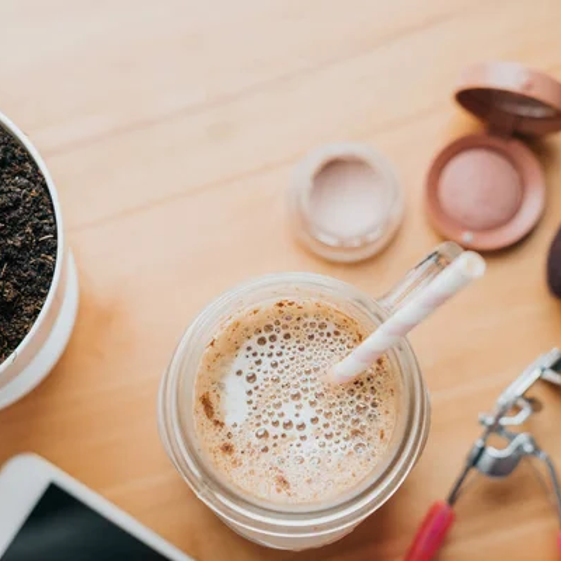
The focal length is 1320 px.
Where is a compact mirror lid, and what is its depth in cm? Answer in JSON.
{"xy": [515, 98], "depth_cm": 46.1}
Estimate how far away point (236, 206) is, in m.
0.466
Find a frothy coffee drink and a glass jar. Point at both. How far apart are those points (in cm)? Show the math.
Frothy coffee drink: pixel (292, 404), depth ~ 42.5 cm
Glass jar: pixel (338, 507), depth ~ 40.5 cm
Offset in the image plane ~ 3.2 cm
Depth offset = 42.5 - 40.5 = 2.0 cm
Total distance = sqrt(offset in the image plane**2 + depth offset**2) = sqrt(3.2**2 + 2.0**2) = 3.8 cm
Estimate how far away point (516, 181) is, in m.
0.471
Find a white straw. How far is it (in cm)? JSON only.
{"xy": [410, 316], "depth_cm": 36.3}
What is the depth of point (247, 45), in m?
0.467
